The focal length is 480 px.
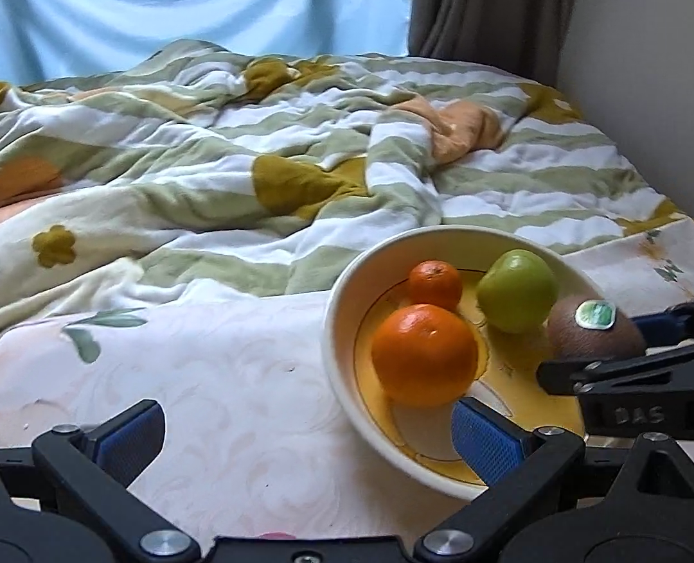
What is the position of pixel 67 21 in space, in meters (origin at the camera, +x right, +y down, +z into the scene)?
(-0.775, -0.754, 1.044)

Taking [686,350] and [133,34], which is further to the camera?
[133,34]

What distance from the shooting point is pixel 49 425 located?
22.9 cm

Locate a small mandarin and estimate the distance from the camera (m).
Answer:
(435, 285), 0.285 m

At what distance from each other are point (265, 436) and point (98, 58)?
1348 millimetres

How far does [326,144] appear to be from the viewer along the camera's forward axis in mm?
784

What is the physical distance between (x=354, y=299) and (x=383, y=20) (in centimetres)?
130.3

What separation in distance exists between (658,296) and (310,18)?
124.5 centimetres

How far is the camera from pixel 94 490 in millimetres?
68

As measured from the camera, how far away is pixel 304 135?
0.812m

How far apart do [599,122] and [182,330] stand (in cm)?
119.8

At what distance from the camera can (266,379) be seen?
0.267 m

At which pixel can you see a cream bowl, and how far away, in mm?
(344, 290), 274 mm

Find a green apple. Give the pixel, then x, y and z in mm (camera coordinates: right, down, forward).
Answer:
[516, 290], at (100, 5, 269)

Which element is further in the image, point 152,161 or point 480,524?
point 152,161

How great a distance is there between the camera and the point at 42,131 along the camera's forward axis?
0.627 meters

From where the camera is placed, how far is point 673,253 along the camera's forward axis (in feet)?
1.239

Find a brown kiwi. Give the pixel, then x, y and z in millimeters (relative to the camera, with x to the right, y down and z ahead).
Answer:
(593, 337), at (115, 25, 201)

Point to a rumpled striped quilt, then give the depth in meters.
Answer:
[177,156], 0.701 meters

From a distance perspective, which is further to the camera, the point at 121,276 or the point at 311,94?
the point at 311,94

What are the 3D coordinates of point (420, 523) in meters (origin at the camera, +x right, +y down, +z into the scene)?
(0.038, 0.117, 0.211)

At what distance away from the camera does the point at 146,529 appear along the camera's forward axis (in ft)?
0.198
